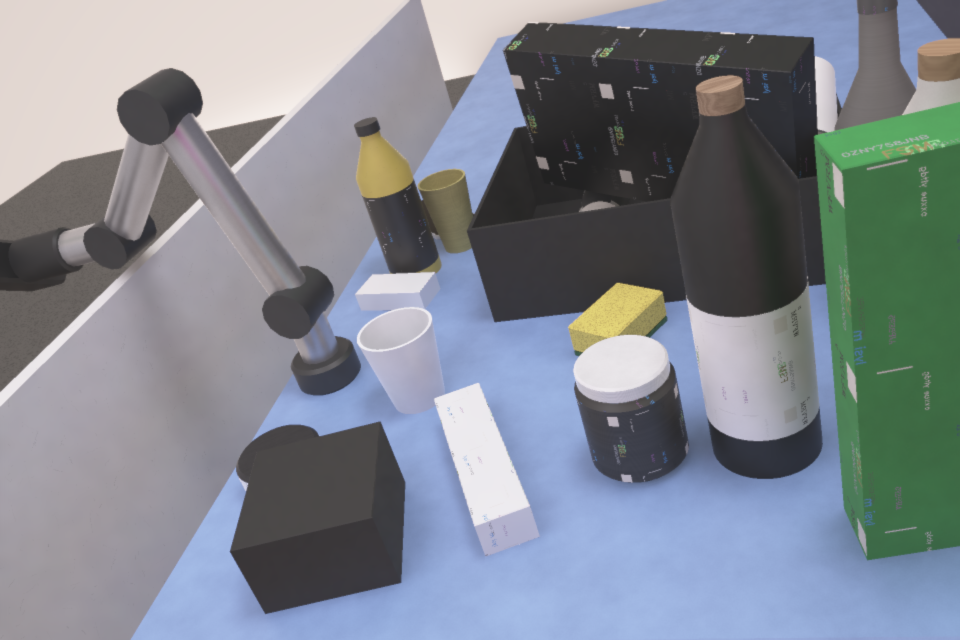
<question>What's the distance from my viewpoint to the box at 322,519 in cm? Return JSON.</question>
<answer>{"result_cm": 69.3}</answer>
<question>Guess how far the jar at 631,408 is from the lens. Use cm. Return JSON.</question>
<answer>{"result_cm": 69.7}</answer>
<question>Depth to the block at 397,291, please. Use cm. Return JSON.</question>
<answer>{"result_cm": 110.1}</answer>
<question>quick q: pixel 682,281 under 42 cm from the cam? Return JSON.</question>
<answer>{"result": false}</answer>
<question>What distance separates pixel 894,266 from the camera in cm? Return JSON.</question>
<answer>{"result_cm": 49.9}</answer>
